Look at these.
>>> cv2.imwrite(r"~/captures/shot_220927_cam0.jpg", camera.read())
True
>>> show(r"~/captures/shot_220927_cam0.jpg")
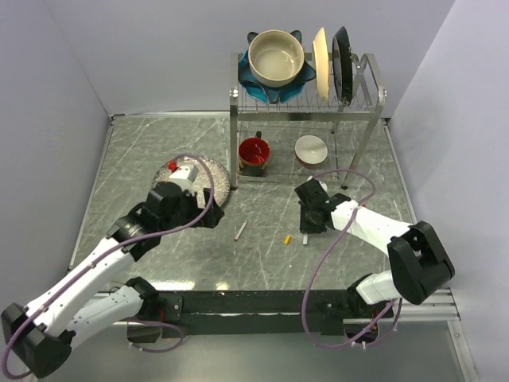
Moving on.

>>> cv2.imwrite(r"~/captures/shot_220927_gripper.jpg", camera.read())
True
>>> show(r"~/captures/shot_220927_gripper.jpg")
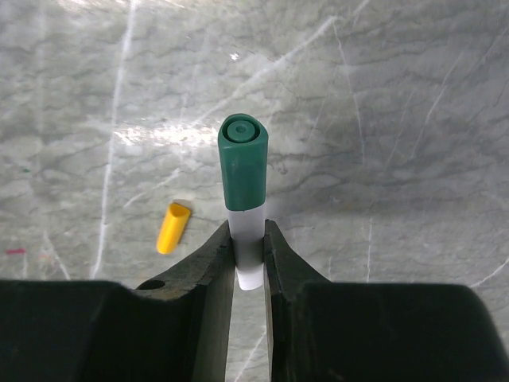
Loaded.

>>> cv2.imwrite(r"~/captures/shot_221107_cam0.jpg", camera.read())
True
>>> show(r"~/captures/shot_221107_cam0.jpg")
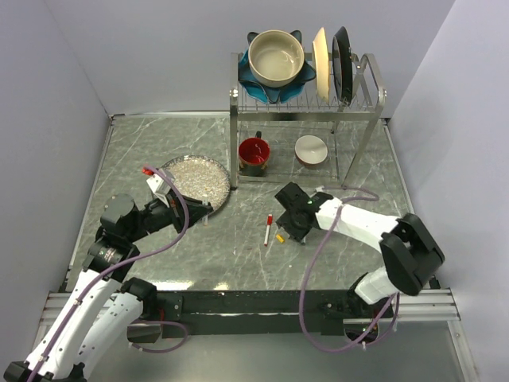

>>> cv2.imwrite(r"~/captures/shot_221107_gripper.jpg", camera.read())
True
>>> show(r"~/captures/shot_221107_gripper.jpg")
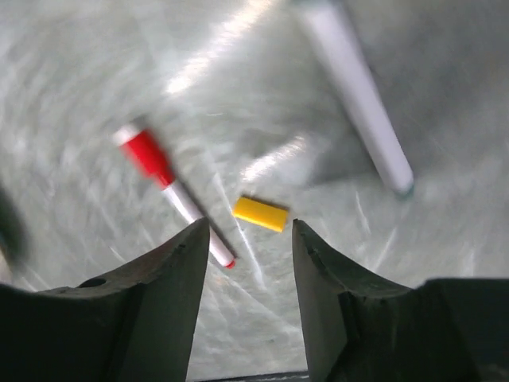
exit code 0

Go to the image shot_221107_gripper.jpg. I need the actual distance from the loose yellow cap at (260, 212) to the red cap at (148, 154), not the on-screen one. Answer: roughly 70 mm
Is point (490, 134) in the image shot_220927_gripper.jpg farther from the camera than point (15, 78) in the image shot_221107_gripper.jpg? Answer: nope
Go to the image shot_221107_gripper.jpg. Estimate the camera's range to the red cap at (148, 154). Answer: roughly 172 mm
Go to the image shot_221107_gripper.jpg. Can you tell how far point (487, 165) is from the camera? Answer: roughly 136 mm
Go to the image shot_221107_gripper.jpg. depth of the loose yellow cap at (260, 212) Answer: roughly 177 mm
